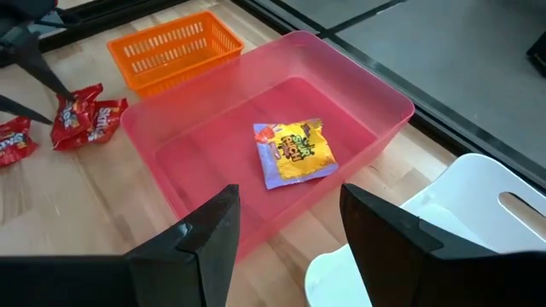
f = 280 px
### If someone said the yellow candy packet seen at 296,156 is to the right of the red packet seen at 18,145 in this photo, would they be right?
Yes

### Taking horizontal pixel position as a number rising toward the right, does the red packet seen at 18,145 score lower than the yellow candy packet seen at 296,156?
Yes

